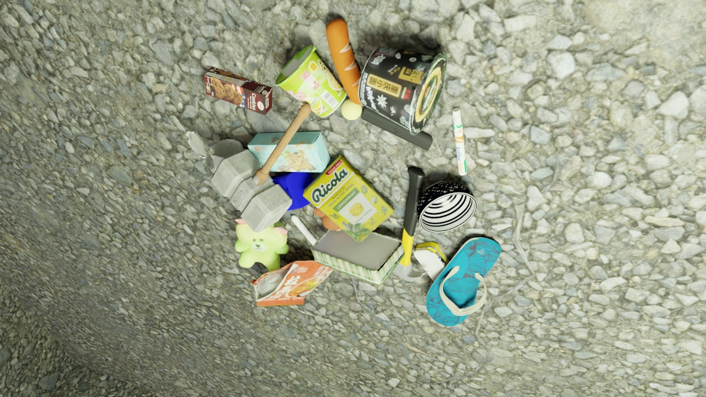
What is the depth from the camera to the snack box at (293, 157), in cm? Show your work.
Edge pixels: (248, 148), (327, 148)
Real span parallel to the image plane ~ 17.4 cm
Span in pixels = 327 - 248 = 79 px
Focal length ~ 510 px
Depth = focal length * real span / span in pixels = 510 * 17.4 / 79 = 112.3 cm
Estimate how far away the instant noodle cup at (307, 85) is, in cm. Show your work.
Edge pixels: (290, 60), (338, 108)
Real span parallel to the image plane ~ 12.7 cm
Span in pixels = sqrt((338 - 290)**2 + (108 - 60)**2) = 68 px
Depth = focal length * real span / span in pixels = 510 * 12.7 / 68 = 95.2 cm
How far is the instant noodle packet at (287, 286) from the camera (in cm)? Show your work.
Edge pixels: (256, 300), (333, 269)
Real span parallel to the image plane ~ 22.7 cm
Span in pixels = sqrt((333 - 256)**2 + (300 - 269)**2) = 83 px
Depth = focal length * real span / span in pixels = 510 * 22.7 / 83 = 139.5 cm
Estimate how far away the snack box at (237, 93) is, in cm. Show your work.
Edge pixels: (203, 78), (272, 102)
Real span parallel to the image plane ~ 15.3 cm
Span in pixels = sqrt((272 - 203)**2 + (102 - 78)**2) = 73 px
Depth = focal length * real span / span in pixels = 510 * 15.3 / 73 = 106.9 cm
